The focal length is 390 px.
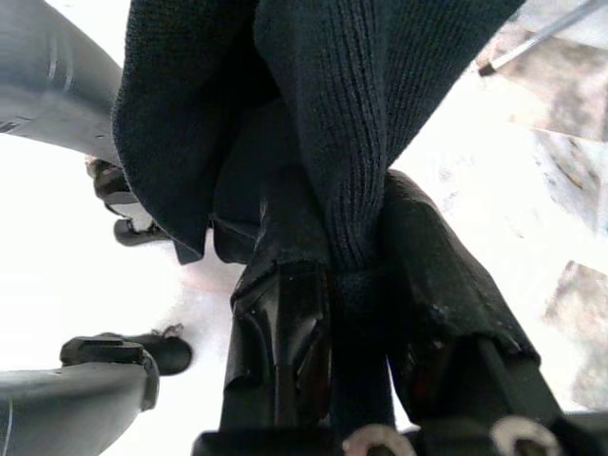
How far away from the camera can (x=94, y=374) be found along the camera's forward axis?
319mm

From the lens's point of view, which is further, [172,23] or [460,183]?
[460,183]

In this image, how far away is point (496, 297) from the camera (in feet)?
0.205

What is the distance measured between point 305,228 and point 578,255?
38.69 inches

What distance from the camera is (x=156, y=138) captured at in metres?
0.113

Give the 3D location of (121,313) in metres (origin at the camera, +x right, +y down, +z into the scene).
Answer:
(-0.316, 0.156, 0.653)

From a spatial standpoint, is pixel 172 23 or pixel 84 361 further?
pixel 84 361

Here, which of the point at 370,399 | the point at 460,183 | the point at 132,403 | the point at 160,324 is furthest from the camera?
the point at 460,183

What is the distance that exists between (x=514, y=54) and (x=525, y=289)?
0.539m

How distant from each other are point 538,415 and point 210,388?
663 millimetres

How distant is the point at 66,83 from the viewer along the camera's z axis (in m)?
0.248

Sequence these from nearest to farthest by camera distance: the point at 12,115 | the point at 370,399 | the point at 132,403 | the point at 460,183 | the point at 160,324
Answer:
the point at 370,399, the point at 12,115, the point at 132,403, the point at 160,324, the point at 460,183

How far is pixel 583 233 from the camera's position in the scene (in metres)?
0.851

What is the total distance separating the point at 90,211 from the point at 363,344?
2.439ft

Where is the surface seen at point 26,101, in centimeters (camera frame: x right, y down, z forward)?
(-17.1, -7.5, 23.3)

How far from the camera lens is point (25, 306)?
0.639 meters

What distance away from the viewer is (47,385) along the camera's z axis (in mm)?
266

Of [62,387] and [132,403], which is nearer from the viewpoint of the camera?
[62,387]

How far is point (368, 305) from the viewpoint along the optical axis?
0.214 ft

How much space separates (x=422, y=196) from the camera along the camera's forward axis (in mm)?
72

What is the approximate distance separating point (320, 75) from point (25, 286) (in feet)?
2.522

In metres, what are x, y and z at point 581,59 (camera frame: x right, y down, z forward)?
(0.710, -0.420, 0.972)
